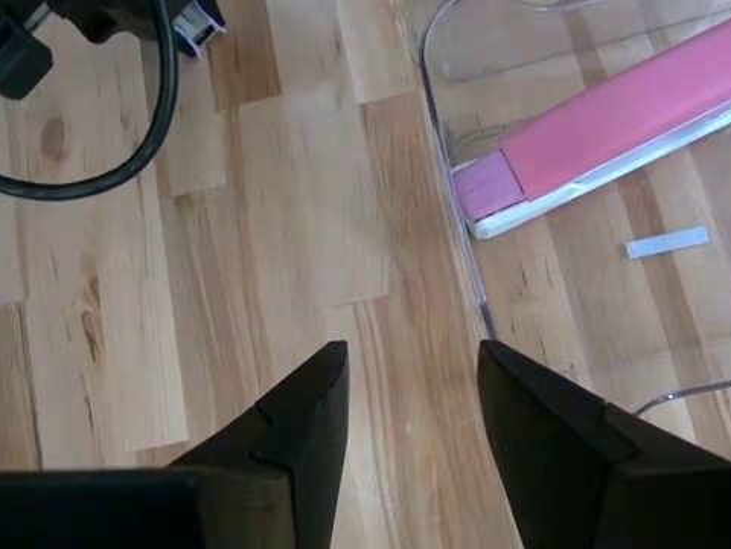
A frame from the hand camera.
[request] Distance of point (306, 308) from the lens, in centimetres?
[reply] 28.6 centimetres.
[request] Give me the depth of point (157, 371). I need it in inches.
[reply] 11.3 inches.
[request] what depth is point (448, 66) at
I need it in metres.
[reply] 0.302 metres.
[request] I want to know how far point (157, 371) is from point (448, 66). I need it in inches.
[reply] 9.9 inches.
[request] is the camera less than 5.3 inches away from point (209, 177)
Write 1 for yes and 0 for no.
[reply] 0
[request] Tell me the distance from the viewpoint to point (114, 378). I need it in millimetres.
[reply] 289 millimetres.
